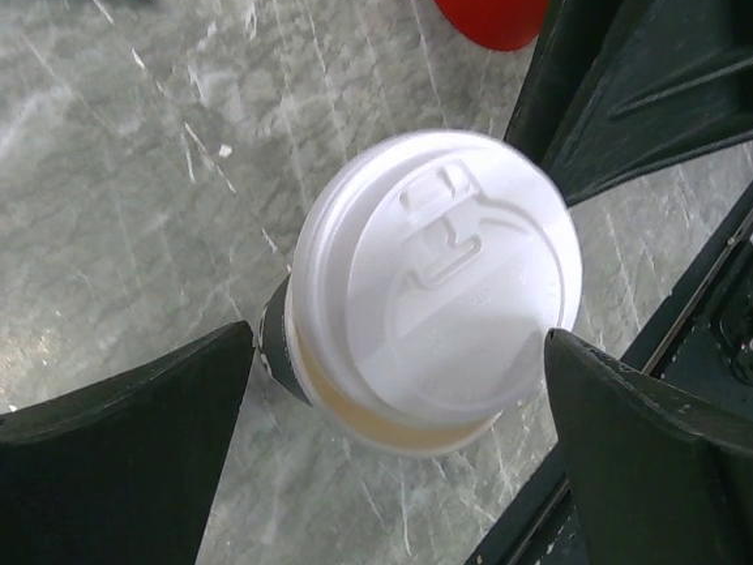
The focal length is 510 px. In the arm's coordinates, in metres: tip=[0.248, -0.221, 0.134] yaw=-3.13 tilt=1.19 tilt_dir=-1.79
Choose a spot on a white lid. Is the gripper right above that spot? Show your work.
White lid: at (436, 261)
Going straight down, the gripper lands at: (395, 337)
Offset right in the image ≈ -0.001 m
Offset up in the image ≈ 0.017 m
Image right, in the arm's axes = (cos(yaw), sin(yaw)) = (cos(-3.13), sin(-3.13)) = (-1.000, -0.012)
Image up, in the arm's axes = (-sin(yaw), cos(yaw)) = (0.012, -1.000)
Move = offset right · image right + offset up · image up = -0.001 · (-1.000, -0.012) + 0.017 · (0.012, -1.000) = (0.001, -0.017) m
New position = tip + move = (0.248, -0.221) + (0.001, -0.017) = (0.249, -0.238) m
Distance to move = √(0.001² + (-0.017)²) = 0.017 m
Lined up (within 0.02 m)? 0.017 < 0.02, so yes
